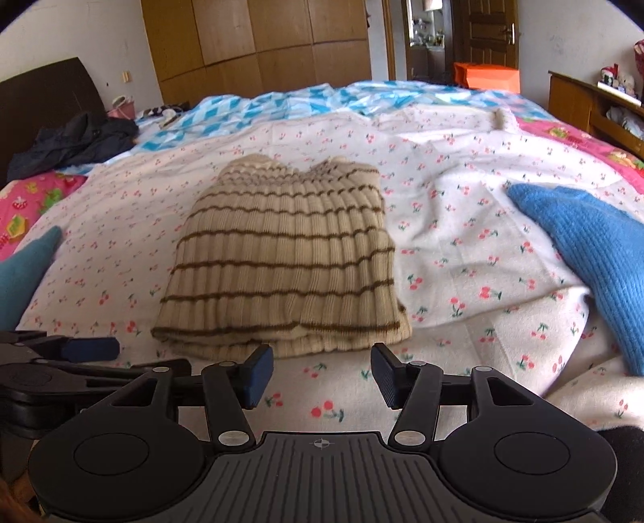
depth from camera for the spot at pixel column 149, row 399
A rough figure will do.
7 centimeters
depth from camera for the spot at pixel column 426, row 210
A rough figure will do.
32 centimeters
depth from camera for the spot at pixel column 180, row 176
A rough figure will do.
48 centimeters
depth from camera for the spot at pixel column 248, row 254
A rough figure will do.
22 centimeters
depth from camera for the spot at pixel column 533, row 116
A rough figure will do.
62 centimeters
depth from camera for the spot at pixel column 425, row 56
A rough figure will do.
345 centimeters
